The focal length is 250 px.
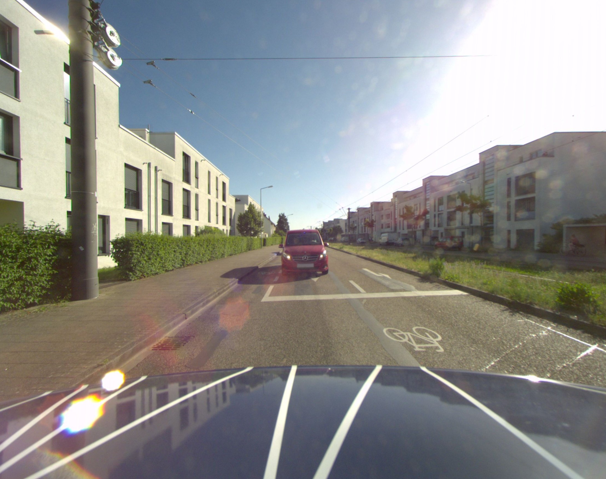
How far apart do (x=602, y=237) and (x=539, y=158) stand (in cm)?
987

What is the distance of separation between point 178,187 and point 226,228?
39.8 feet

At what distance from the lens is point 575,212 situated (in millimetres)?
27355

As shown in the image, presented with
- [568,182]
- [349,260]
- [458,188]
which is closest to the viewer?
[349,260]

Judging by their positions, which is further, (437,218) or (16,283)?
(437,218)

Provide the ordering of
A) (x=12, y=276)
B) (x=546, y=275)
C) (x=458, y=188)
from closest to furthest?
(x=12, y=276), (x=546, y=275), (x=458, y=188)

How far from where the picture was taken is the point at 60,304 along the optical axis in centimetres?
566

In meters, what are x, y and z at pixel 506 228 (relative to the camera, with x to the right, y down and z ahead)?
(24.76, -1.37, 31.62)

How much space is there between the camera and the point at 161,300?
20.7 ft

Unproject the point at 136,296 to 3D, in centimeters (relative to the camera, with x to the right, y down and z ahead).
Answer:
(-456, 155, 665)

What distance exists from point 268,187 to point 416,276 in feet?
92.6

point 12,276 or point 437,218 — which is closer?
point 12,276

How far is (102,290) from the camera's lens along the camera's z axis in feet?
23.9

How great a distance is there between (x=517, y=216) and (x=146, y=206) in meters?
37.6

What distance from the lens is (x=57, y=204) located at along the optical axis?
8983 mm

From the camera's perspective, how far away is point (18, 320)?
15.2ft

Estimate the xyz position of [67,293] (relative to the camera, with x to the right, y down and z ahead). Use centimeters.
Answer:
(-549, 124, 561)

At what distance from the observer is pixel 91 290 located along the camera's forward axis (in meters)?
5.74

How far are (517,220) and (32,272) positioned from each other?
39559 millimetres

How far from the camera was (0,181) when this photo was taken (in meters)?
7.28

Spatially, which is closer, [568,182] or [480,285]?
[480,285]

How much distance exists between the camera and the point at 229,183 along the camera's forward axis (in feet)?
103

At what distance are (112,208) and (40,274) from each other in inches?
306
